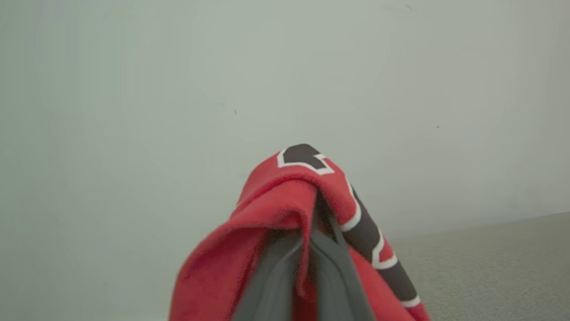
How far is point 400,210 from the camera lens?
2.589 ft

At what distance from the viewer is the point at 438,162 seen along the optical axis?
0.776 meters

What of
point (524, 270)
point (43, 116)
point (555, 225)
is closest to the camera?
point (524, 270)

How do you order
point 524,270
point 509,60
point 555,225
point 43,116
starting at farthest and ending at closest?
point 509,60
point 43,116
point 555,225
point 524,270

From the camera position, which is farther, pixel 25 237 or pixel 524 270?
pixel 25 237

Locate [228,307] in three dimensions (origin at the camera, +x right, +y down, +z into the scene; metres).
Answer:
(-0.016, 0.041, 0.079)

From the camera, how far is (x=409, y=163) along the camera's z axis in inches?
30.06

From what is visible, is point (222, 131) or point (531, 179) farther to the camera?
point (531, 179)

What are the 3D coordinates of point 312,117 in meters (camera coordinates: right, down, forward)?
(0.066, -0.104, 0.703)

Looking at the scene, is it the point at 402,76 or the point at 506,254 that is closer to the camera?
the point at 506,254

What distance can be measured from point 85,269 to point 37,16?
53.8 cm

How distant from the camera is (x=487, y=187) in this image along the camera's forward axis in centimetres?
81.8

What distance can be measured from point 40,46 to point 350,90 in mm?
643

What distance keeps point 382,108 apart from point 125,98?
0.585m

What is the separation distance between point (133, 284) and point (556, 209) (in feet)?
4.355

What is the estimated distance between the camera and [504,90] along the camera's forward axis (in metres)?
0.762

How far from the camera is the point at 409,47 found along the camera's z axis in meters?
0.701

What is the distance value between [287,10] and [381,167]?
0.440 m

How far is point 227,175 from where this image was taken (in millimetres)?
699

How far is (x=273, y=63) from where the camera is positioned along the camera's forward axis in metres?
0.665

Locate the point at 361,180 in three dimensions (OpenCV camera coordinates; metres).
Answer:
(0.201, 0.052, 0.748)

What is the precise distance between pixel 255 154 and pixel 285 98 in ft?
0.484

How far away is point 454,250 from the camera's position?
1.498ft
